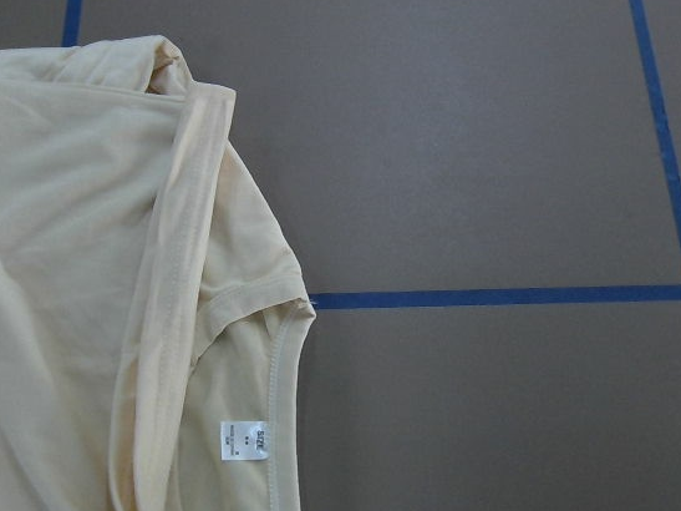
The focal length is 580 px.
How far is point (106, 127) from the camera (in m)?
0.360
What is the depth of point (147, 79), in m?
0.365
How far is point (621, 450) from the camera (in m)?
0.326
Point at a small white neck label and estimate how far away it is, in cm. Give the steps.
Position in the image: (243, 438)
Endpoints: (220, 441), (268, 439)
Size in pixels = sqrt((268 - 220)^2 + (441 - 439)^2) = 48 px
Real size: about 2.5 cm
Distance = focal length * real size / size in pixels = 580 * 2.5 / 48 = 30.2 cm
